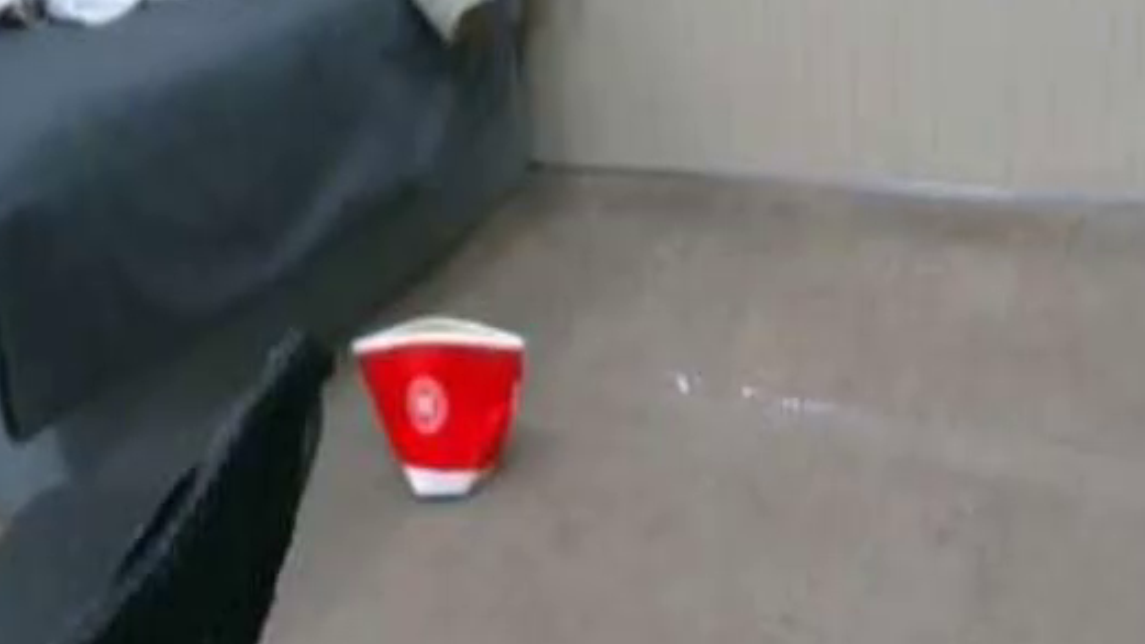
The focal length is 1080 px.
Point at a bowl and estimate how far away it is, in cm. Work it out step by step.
Position in the image: (442, 407)
Edges: (383, 428), (524, 372)
Size in the image = sqrt((524 - 383)**2 + (428 - 372)**2) = 152 px
Real size ~ 12.9 cm
Depth = focal length * real size / size in the image = 1080 * 12.9 / 152 = 91.7 cm
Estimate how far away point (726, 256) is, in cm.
125.3
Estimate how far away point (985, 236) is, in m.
1.229
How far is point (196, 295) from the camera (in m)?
0.953
